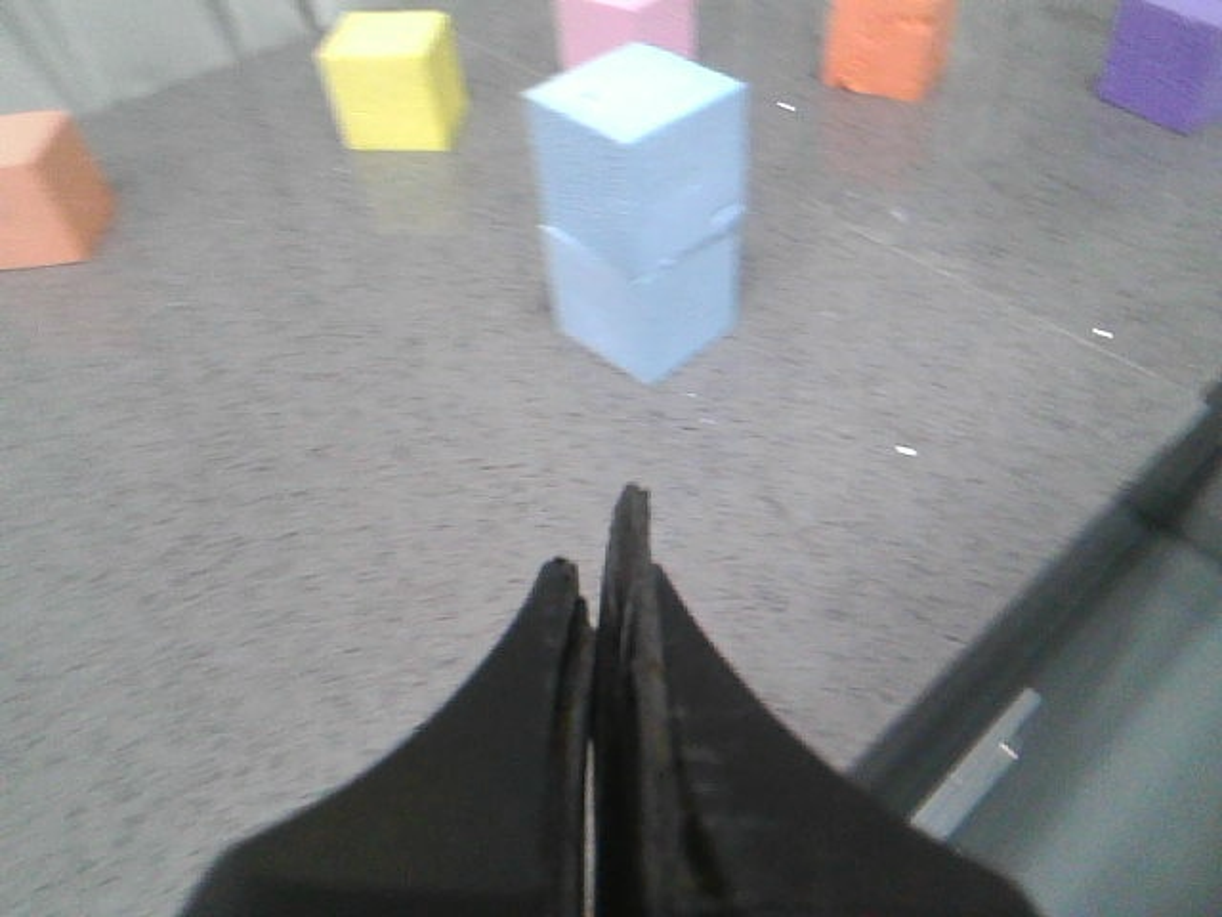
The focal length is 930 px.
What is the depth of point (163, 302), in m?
0.48
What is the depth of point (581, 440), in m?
0.39
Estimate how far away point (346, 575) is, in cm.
35.2
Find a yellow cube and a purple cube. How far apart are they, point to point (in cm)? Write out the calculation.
Yellow cube: at (392, 79), depth ≈ 54.4 cm
Purple cube: at (1163, 58), depth ≈ 52.0 cm
Offset in the image plane ≈ 43.1 cm
Depth offset = 54.4 − 52.0 = 2.4 cm
Total distance = √(offset in the image plane² + depth offset²) = √(43.1² + 2.4²) = 43.2 cm
